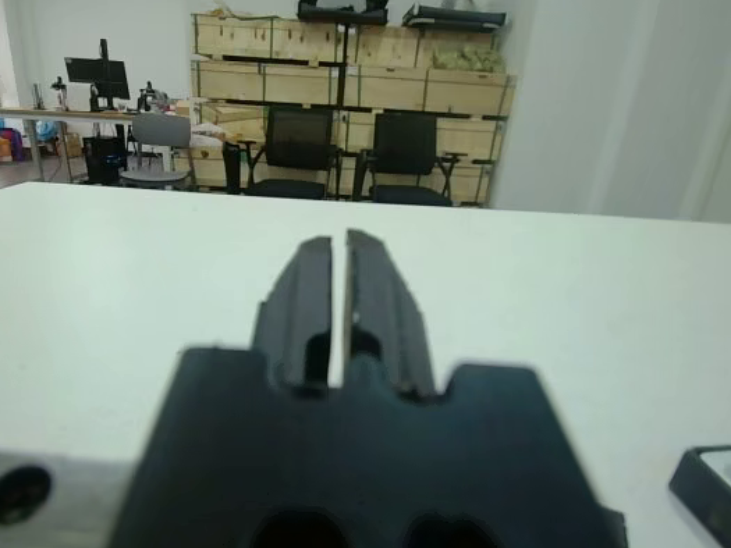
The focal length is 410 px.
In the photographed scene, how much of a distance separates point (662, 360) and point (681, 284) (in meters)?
0.213

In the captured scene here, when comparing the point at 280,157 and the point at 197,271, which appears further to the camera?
the point at 280,157

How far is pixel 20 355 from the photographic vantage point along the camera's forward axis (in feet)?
0.718

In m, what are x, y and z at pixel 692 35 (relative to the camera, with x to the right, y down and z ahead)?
(1.858, -1.360, 2.452)

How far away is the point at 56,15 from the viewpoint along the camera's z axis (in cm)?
312.3

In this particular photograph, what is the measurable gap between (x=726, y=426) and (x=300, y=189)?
90.57 inches

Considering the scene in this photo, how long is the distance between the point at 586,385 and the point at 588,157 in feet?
9.609

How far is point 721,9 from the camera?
238.6 cm

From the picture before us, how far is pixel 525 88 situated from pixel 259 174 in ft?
5.796

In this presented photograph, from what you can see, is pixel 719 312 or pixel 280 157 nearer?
pixel 719 312

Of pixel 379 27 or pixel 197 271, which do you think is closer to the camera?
pixel 197 271

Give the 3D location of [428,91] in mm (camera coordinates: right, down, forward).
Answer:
(412, -1219, 2795)

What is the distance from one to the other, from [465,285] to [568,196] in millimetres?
2798

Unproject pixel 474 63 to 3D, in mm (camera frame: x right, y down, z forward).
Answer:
(726, -1422, 2857)

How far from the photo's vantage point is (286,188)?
2.368 meters

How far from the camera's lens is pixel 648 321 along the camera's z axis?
1.133 ft

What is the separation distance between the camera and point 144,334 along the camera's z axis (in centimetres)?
25.3

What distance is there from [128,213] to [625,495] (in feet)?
1.932

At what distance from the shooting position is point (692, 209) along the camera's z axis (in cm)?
273.2

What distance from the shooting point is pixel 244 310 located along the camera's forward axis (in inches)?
11.75

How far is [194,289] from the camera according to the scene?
32.4cm
